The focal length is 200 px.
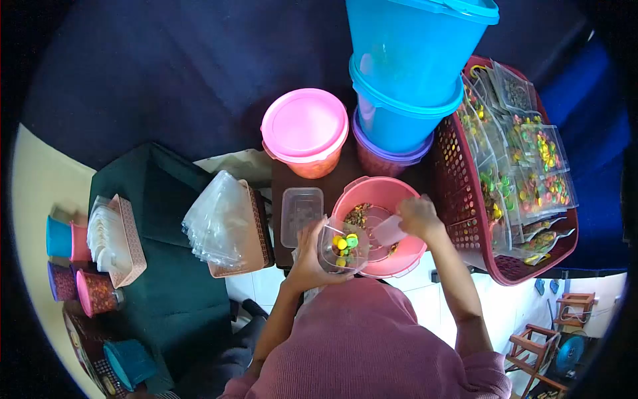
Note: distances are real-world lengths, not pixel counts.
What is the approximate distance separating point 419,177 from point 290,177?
815mm

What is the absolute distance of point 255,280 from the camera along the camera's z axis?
1.194 meters

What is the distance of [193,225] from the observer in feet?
1.965

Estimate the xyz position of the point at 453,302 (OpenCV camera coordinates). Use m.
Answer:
(0.216, 0.183, 0.253)

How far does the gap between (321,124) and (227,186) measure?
0.396m

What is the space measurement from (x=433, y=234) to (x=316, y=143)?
12.08 inches

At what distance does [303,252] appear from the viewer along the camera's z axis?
1.081 feet

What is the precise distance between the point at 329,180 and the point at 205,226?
0.455m

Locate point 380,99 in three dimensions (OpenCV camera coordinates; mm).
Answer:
(85, -143, 279)

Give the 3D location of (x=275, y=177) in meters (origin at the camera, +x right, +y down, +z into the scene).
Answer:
(-0.152, -0.050, 0.625)

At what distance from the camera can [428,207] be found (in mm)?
325

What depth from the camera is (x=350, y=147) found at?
598mm

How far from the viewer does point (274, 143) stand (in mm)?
457

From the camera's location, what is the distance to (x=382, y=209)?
589 mm

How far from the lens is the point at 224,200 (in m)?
0.642

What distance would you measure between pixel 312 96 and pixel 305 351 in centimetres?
52.0

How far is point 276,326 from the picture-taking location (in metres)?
0.297
